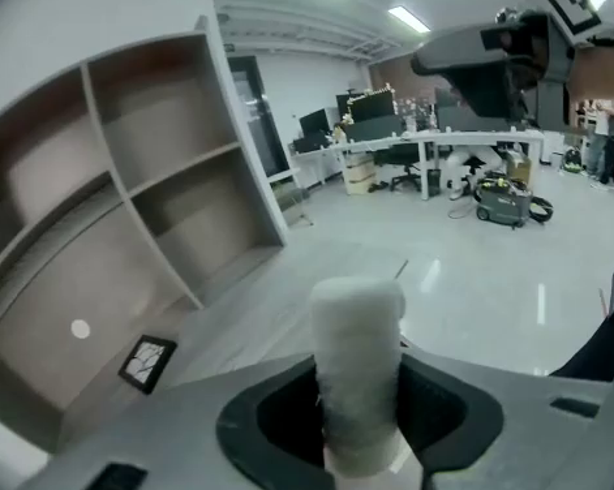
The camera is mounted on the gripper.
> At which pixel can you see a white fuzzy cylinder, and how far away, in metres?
(357, 360), 0.07 m
